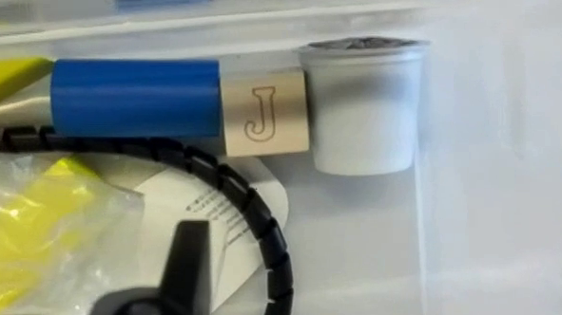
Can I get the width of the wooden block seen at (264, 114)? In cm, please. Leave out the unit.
3.1
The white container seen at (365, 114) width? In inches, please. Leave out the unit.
1.7
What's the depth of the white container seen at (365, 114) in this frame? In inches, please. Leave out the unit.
10.6
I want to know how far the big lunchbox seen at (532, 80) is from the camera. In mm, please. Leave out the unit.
292
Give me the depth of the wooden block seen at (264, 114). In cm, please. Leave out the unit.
26.2
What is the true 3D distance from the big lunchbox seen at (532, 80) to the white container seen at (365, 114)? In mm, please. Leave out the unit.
78
